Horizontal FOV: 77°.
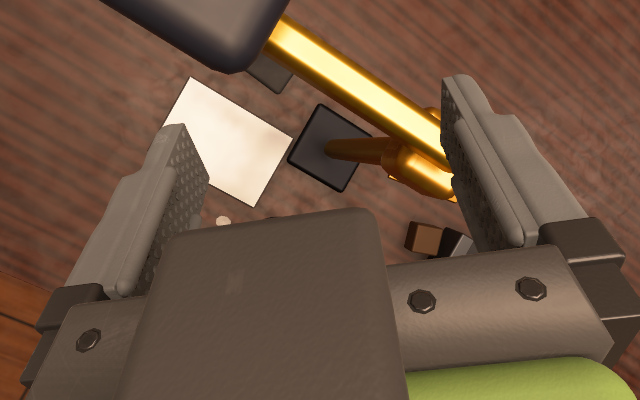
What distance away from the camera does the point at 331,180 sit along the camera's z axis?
2.149 ft

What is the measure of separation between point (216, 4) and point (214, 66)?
0.03m

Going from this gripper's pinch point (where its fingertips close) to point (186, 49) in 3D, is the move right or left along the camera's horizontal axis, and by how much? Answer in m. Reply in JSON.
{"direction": "left", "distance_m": 0.064}

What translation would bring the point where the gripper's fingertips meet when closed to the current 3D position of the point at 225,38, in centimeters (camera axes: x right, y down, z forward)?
(-4.3, -5.0, 3.6)

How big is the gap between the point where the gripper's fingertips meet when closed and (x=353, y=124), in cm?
50.9

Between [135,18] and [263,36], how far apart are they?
6.1 cm

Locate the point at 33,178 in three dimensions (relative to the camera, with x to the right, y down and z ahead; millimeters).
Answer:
(-410, -31, 576)

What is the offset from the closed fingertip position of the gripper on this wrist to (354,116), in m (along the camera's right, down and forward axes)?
(0.059, -0.111, 0.508)

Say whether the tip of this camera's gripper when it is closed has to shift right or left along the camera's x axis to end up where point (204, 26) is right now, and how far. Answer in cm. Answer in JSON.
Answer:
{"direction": "left", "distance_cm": 5.2}

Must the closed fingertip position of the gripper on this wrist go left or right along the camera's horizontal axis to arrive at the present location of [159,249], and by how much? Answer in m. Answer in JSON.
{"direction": "left", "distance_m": 0.046}

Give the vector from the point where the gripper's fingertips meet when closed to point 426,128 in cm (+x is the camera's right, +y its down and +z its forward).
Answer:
(7.3, -2.2, 11.5)

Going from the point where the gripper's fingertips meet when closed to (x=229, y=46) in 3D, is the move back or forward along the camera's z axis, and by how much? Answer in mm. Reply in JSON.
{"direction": "forward", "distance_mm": 38}

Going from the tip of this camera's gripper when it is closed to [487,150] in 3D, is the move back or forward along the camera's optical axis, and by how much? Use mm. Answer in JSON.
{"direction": "back", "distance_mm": 47}

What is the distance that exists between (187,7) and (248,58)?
0.04 metres

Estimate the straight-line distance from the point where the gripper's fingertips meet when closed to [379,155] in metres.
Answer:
0.25

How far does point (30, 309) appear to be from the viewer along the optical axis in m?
1.29

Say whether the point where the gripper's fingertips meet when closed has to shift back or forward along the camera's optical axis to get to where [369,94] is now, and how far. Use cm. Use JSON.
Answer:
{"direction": "forward", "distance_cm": 10.3}

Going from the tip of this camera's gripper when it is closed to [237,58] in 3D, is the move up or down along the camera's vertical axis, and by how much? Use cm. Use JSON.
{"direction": "up", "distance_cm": 4.3}

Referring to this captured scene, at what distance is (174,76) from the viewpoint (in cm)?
59.8

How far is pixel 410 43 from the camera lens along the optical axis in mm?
668
